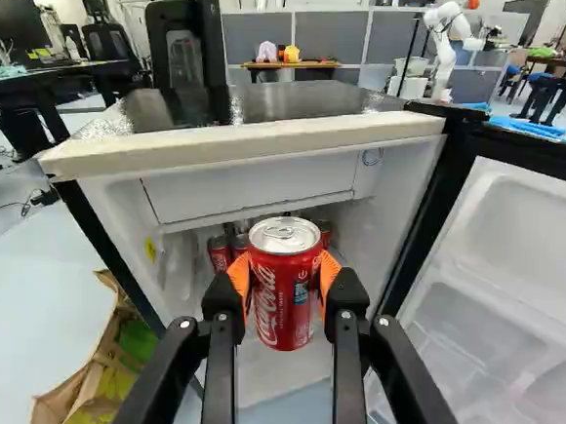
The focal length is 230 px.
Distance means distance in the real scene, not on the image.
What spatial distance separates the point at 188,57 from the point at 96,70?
1.544m

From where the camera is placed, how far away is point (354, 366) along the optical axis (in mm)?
98

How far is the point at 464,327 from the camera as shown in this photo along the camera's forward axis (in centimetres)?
31.3

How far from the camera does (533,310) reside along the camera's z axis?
9.92 inches

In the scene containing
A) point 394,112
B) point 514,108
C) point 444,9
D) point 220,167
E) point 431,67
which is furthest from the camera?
point 514,108

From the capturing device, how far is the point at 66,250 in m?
1.286

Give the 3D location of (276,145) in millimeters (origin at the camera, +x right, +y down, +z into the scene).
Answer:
(-7, -70, 250)

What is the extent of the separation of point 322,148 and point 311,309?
17.3cm

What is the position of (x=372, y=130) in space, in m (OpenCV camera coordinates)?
(0.103, -0.095, 0.275)

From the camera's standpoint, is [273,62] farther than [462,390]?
Yes

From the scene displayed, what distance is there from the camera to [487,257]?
10.96 inches

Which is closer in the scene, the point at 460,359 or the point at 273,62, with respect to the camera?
the point at 460,359

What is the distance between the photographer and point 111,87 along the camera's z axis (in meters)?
1.967

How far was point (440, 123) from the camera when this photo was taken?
0.975 feet

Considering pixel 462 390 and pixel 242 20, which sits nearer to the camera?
pixel 462 390

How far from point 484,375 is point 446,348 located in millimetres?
52

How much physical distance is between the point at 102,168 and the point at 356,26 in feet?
10.805

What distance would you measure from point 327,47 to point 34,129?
344.2cm

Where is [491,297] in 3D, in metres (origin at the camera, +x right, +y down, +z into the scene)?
(0.257, 0.106, 0.279)

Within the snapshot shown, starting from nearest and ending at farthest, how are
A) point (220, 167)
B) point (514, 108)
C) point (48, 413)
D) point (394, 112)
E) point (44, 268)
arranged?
1. point (220, 167)
2. point (394, 112)
3. point (48, 413)
4. point (44, 268)
5. point (514, 108)

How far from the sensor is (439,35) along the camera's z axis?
208.5cm

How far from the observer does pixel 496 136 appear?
0.864 feet

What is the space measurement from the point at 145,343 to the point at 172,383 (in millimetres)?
744
